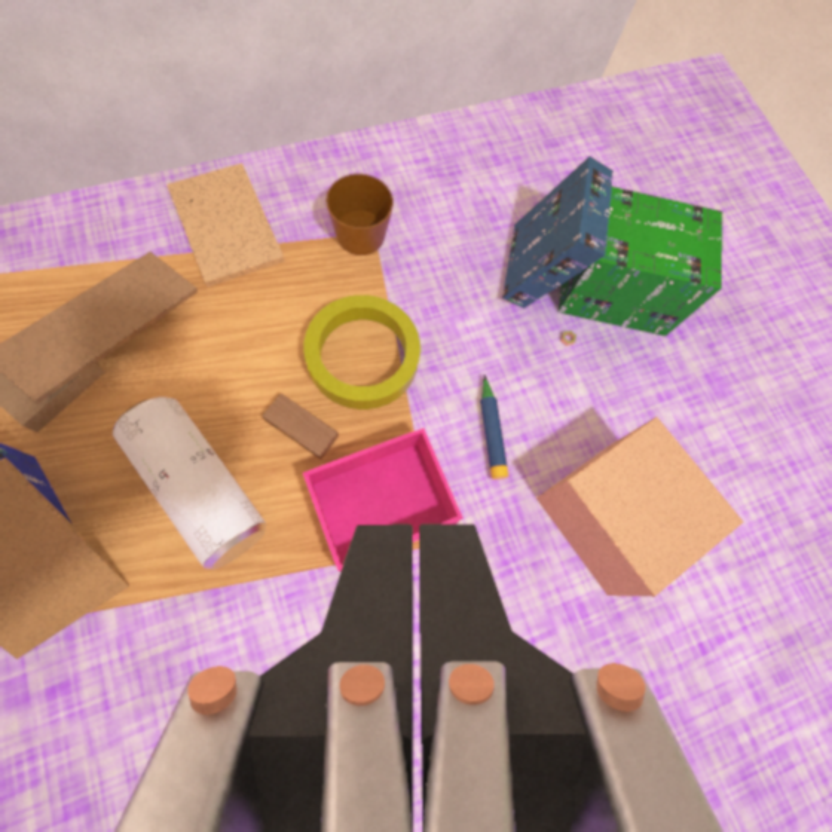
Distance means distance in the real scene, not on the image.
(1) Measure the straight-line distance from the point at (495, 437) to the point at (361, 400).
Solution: 11.9 cm
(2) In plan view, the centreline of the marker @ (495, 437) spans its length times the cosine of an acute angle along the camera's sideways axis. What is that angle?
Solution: 84°
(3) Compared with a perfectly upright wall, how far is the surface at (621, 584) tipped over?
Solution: 0°
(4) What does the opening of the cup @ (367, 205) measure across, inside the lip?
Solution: 5.8 cm
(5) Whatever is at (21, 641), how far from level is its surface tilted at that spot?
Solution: 41°
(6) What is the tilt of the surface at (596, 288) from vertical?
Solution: 0°
